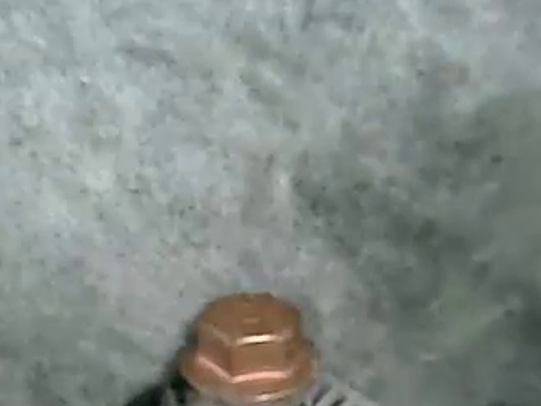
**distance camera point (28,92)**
I'd estimate 99 mm.

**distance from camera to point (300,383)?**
It's roughly 102 mm from the lens.

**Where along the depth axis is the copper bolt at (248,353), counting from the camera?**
Its depth is about 101 mm.

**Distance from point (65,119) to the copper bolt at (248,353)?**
Around 40 mm, point to point.

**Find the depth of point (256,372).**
Looks like 100 mm.

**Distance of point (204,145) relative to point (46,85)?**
Around 22 mm, point to point.

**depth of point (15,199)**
It's roughly 104 mm from the lens.

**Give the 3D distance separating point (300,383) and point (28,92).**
Somewhere around 54 mm.

